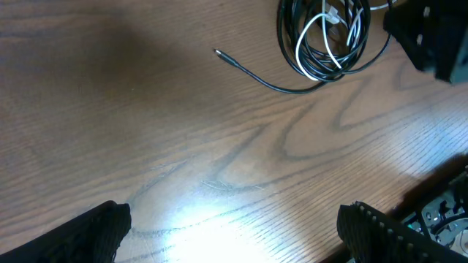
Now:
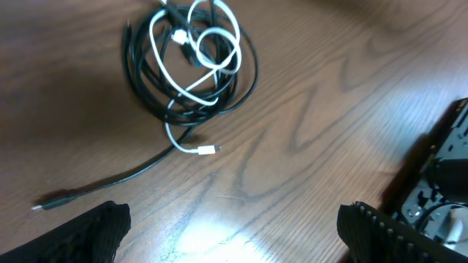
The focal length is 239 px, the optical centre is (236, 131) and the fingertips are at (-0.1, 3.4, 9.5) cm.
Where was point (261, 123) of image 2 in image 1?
[314, 95]
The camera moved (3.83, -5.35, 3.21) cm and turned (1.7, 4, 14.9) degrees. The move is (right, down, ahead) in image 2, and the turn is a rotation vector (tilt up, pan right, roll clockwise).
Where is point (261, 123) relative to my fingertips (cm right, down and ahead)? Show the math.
Match in image 1: (314, 95)
Lens distortion: small
Without the rotation = (314, 95) rotated by (-1.7, -4, -14.9) degrees = (285, 86)
Disparity in y = 86 - 123 = -37 px
Pixels from centre = 86 - 131 = -45 px
Depth = (focal length * move down - pixels from centre * move ahead) / disparity = (239 * (-5.35) - (-45) * 3.21) / (-37) = (-1278.65 - (-144.45)) / (-37) = -1134.2 / (-37) = 30.7 cm
Right of the camera = (x - centre x) * depth / focal length = (261 - 236) * 30.7 / 239 = 3.2 cm
Down from the camera = (y - centre y) * depth / focal length = (123 - 131) * 30.7 / 239 = -1.0 cm
From the fingertips = (right, down, depth) - fingertips = (3.2, -1.0, 30.7) - (-0.1, 3.4, 9.5) = (3.3, -4.4, 21.2) cm
Between the fingers? no
